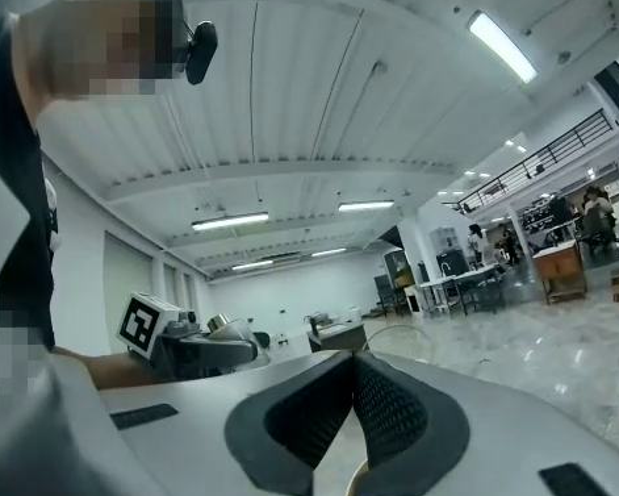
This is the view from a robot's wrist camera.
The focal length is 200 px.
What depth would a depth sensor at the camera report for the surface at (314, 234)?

Looks like 16.5 feet.

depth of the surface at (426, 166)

It's roughly 9.8 feet from the lens.

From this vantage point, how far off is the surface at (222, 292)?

Roughly 16.5 feet from the viewpoint.

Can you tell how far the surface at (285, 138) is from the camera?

Around 7.2 feet.

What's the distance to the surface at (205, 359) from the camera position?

Roughly 0.7 feet.

